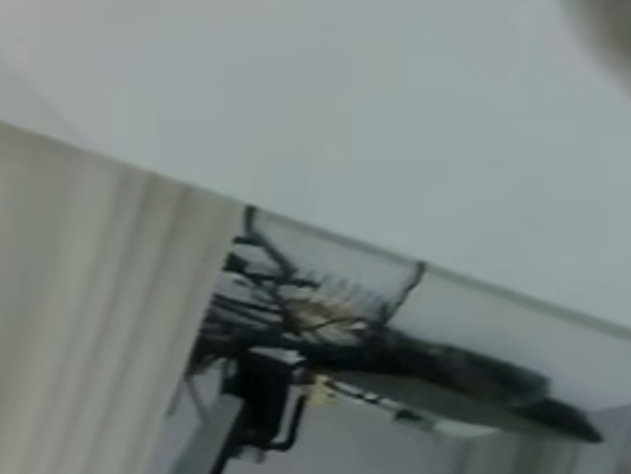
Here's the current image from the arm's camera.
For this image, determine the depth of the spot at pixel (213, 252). 84.9 cm
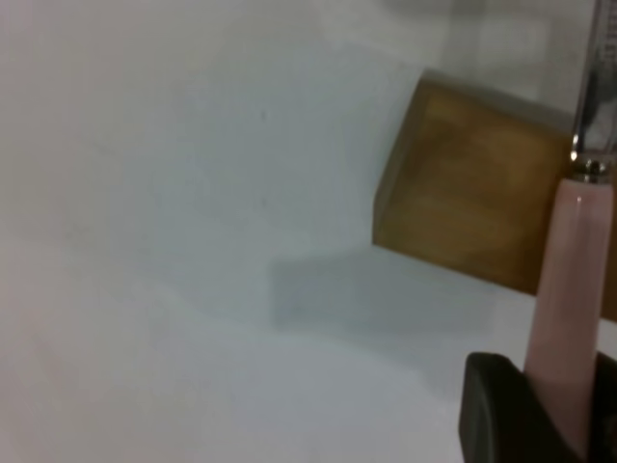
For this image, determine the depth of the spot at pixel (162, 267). 16.3 cm
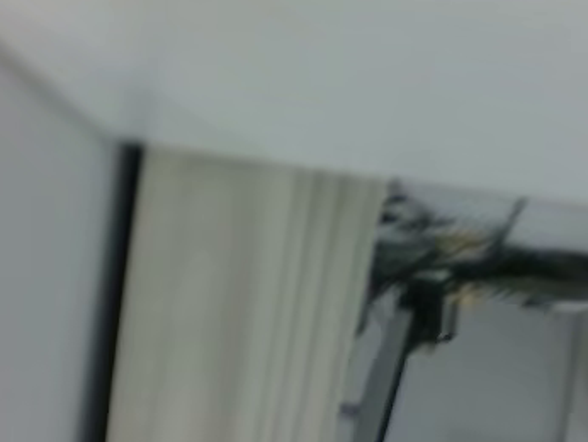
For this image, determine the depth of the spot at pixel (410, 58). 44.9 cm
